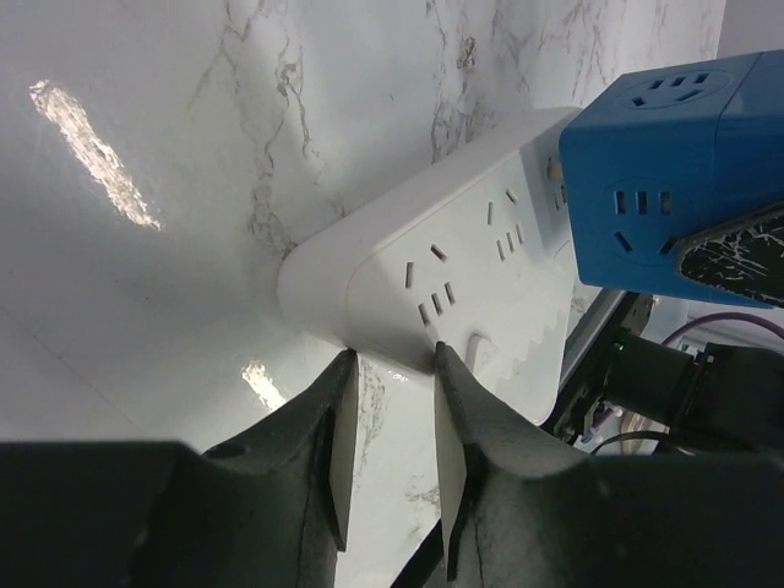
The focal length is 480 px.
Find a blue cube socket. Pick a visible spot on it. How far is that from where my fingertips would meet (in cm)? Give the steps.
Where the fingertips would meet: pixel (393, 355), depth ≈ 14.9 cm
Blue cube socket: pixel (674, 153), depth ≈ 12.8 cm
Ahead = object depth - fingertip depth = 12.8 - 14.9 = -2.1 cm
Right of the fingertips ≈ 7.6 cm
Down from the fingertips ≈ -5.7 cm
Distance = √(ahead² + right² + down²) = √((-2.1)² + 7.6² + (-5.7)²) = 9.7 cm
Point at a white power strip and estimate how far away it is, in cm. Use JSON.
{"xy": [458, 257], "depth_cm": 15.2}
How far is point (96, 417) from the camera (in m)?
0.116
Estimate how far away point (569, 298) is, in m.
0.217
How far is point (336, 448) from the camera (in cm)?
9.5
